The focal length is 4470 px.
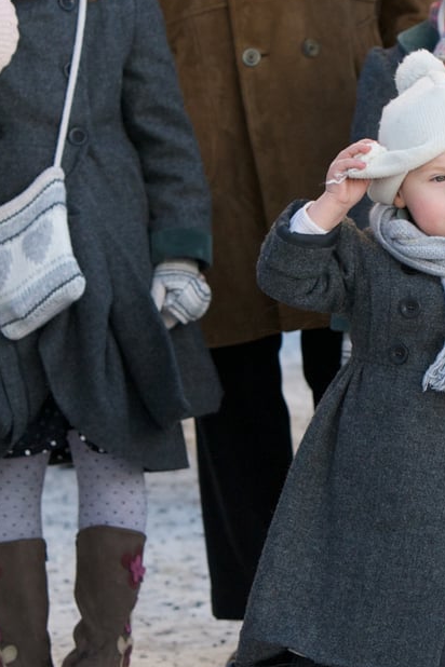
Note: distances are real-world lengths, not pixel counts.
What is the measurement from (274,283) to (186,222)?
152cm

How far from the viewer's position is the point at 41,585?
25.3ft

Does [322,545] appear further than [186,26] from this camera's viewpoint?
No

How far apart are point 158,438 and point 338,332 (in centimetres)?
95

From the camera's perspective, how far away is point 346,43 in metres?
8.29

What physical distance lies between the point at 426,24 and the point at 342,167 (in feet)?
5.30

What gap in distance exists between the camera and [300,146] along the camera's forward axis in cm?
826

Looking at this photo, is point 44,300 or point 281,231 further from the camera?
point 44,300

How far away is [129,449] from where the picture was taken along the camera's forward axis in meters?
7.50

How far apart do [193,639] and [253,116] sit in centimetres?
130

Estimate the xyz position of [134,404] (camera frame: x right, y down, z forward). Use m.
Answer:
(-0.15, 0.12, 7.58)

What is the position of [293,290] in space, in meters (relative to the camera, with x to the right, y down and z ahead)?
(0.10, -0.06, 6.15)

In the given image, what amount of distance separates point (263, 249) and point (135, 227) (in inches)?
60.6

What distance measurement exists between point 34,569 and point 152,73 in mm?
879

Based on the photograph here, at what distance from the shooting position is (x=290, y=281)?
613cm

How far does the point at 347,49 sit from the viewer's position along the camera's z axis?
8.29m

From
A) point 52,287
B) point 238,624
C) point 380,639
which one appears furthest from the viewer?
point 238,624

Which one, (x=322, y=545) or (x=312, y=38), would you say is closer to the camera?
(x=322, y=545)

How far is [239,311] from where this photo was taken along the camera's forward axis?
27.2 ft

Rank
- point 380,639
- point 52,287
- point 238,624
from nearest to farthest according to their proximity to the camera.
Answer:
1. point 380,639
2. point 52,287
3. point 238,624

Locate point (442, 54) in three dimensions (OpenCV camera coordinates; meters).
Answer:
(0.37, -0.47, 7.48)

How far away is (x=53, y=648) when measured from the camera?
8.78 m

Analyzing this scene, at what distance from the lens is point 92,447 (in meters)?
7.68
